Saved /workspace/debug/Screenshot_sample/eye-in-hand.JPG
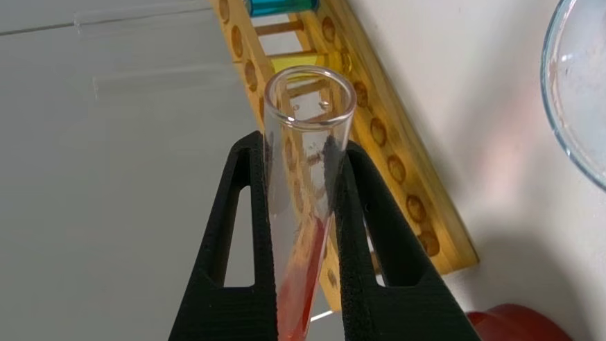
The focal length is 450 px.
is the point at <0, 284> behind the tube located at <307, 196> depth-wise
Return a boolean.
True
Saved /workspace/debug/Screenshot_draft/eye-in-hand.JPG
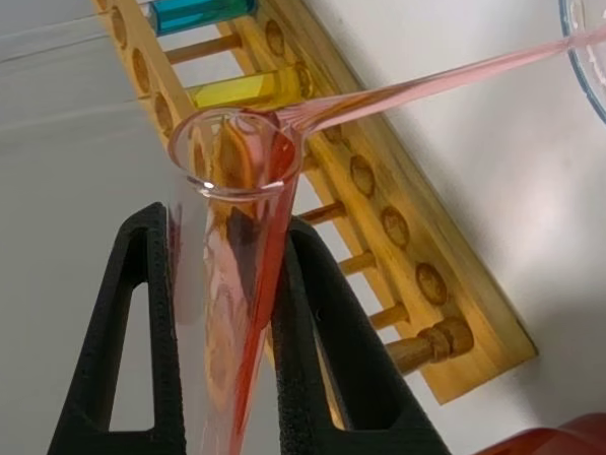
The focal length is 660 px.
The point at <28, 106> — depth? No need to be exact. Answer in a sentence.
It's roughly 52 cm from the lens.
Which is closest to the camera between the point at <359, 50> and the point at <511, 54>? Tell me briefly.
The point at <511, 54>, I think.
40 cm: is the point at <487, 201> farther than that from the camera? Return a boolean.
False
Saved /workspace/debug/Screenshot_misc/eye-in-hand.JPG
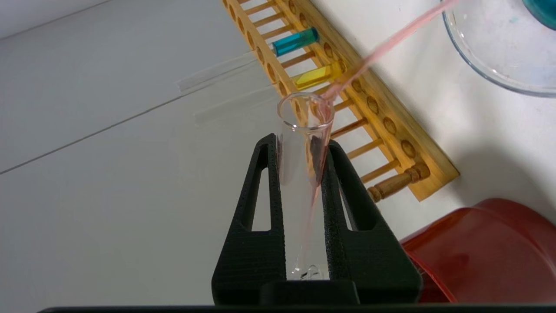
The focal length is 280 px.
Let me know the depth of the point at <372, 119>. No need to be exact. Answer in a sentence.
That's 30 cm.
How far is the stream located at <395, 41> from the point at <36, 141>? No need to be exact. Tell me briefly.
About 65 cm apart.
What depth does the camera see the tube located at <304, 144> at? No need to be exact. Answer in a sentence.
I'd estimate 11 cm.
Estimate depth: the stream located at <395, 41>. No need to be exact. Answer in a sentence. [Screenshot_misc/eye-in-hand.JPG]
Its depth is about 24 cm.
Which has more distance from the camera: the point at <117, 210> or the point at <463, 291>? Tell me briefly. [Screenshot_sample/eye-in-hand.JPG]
Farther: the point at <117, 210>
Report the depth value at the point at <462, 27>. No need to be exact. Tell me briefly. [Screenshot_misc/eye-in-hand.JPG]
About 14 cm.
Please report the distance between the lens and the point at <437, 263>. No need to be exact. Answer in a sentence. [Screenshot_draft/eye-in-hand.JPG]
The point at <437, 263> sits about 29 cm away.
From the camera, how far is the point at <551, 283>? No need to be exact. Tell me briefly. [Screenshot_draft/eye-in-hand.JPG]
Roughly 26 cm from the viewpoint.
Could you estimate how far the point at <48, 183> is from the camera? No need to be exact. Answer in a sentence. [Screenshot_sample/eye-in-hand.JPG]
It's about 43 cm away.
